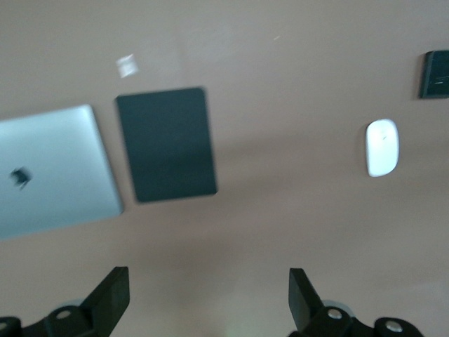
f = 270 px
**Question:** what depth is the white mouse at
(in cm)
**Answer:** 52.5 centimeters

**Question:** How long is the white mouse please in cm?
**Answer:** 11.2 centimeters

